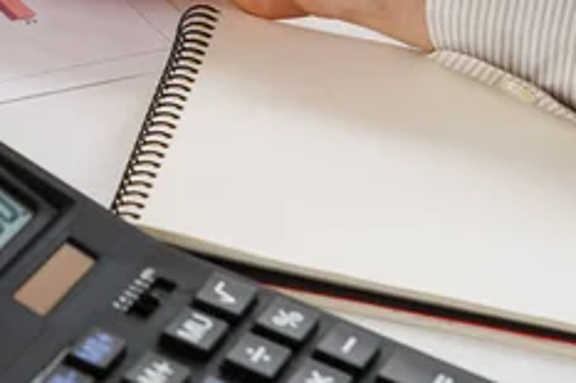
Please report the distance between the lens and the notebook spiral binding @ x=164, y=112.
1006 mm
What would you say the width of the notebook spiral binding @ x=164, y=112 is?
11 mm
